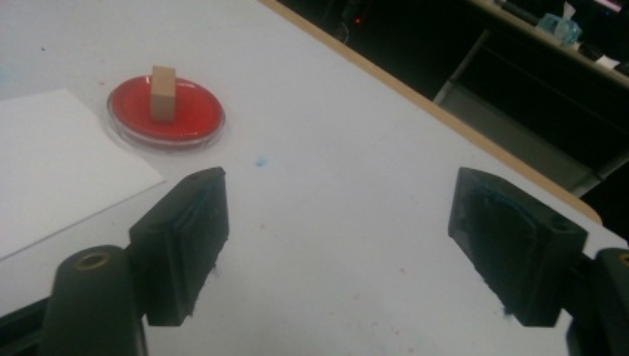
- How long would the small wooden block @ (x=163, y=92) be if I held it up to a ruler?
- 39 millimetres.
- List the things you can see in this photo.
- There is a white table with a wood-coloured edge, a red round dish, a small wooden block, a white sheet, dark gripper jaws, and a tissue box in the background.
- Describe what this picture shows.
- An open dark gripper is over a white tabletop, where a small wooden block rests on a round red dish beside a white sheet, with another desk in the background.
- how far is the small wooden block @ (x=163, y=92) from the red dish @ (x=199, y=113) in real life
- 35 millimetres.
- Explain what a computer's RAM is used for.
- RAM temporarily stores the data and programs a computer is actively using so they can be accessed quickly.
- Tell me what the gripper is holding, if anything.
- The gripper isn't holding anything; its jaws are open and empty.
